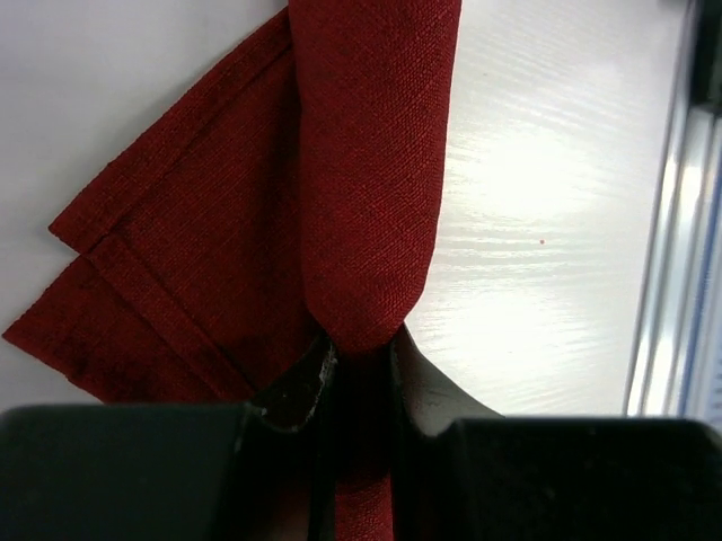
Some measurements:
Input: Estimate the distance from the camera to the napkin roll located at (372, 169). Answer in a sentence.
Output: The napkin roll located at (372, 169) sits about 4.6 inches away.
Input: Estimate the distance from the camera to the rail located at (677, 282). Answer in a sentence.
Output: The rail located at (677, 282) sits about 10.6 inches away.
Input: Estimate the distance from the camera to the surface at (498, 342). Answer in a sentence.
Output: The surface at (498, 342) sits about 7.8 inches away.
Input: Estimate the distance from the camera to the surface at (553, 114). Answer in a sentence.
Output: The surface at (553, 114) sits about 7.7 inches away.
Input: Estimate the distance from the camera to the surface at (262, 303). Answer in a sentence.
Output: The surface at (262, 303) sits about 5.4 inches away.
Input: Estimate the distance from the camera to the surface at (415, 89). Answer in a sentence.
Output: The surface at (415, 89) sits about 4.6 inches away.
